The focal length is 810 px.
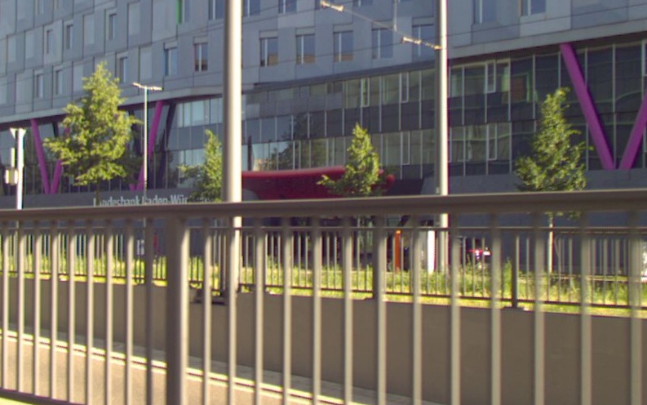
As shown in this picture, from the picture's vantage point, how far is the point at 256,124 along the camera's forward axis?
58406 mm

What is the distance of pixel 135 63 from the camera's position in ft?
208

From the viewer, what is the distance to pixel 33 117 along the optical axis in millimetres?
70414

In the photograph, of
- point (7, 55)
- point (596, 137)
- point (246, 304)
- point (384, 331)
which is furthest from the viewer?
point (7, 55)

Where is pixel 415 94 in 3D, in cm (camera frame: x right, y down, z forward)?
(603, -719, 5787)

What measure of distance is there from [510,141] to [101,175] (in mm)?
26017

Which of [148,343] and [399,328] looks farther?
[148,343]

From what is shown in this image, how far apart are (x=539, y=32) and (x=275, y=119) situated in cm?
1843

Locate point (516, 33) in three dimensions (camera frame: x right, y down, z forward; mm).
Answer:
(10396, -9076, 47915)

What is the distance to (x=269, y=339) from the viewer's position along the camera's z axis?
12364mm

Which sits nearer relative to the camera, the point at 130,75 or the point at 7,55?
the point at 130,75

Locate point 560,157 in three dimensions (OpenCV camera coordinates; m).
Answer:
(9.35, -1.78, 35.34)

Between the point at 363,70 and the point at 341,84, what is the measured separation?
148 inches

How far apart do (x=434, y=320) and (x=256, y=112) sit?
158 feet

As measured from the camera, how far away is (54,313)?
1503cm

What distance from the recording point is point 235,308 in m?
12.9

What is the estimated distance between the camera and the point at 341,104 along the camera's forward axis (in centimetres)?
5472

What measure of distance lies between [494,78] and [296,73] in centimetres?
1508

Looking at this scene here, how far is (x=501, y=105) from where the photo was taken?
49.2m

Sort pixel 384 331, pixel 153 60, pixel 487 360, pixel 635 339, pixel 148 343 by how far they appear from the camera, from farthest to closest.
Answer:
pixel 153 60 → pixel 148 343 → pixel 384 331 → pixel 487 360 → pixel 635 339

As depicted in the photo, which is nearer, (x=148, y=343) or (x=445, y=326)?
(x=445, y=326)

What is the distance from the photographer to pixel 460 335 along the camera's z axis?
1085 centimetres

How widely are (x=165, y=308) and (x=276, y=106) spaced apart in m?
44.7
